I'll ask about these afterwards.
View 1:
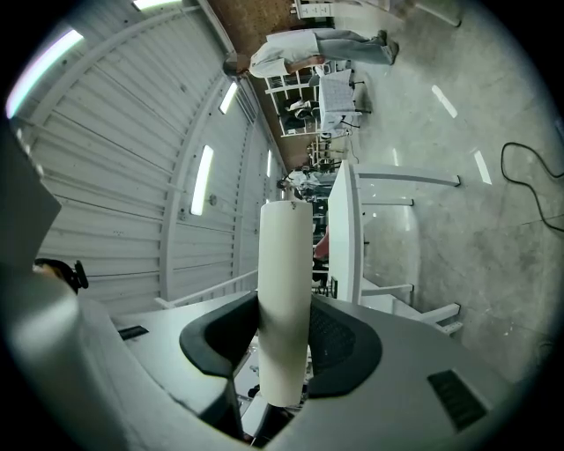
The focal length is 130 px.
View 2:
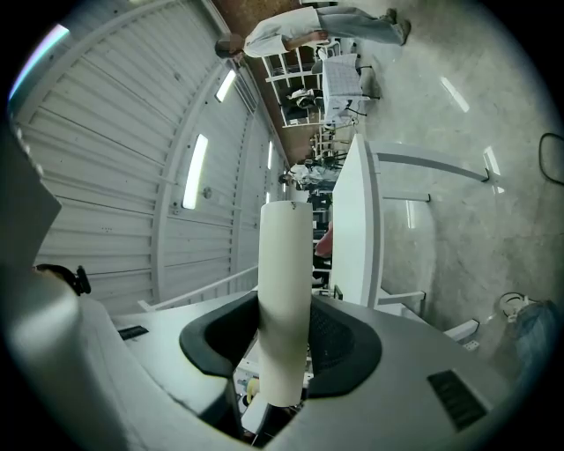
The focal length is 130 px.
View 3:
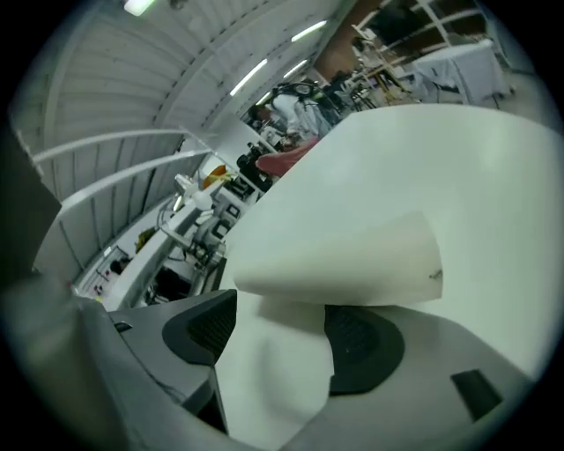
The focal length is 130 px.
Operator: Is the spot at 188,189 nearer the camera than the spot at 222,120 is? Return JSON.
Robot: {"result": true}
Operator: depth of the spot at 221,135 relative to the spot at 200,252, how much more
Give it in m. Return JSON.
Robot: {"result_m": 3.57}
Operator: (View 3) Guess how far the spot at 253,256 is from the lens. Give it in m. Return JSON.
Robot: {"result_m": 0.25}
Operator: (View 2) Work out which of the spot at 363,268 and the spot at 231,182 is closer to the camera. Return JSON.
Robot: {"result": "spot at 363,268"}
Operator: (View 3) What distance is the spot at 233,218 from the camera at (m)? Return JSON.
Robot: {"result_m": 1.25}
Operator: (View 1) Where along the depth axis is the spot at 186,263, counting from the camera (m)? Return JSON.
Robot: {"result_m": 1.85}
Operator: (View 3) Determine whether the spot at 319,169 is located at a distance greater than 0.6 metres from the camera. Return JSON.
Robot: {"result": false}
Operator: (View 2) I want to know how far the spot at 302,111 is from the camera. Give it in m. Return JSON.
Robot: {"result_m": 3.32}
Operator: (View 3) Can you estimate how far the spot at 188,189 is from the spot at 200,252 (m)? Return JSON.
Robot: {"result_m": 0.22}
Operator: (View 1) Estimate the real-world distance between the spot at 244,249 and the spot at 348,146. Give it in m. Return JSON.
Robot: {"result_m": 3.67}
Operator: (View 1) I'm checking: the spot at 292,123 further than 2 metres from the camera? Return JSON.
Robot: {"result": true}
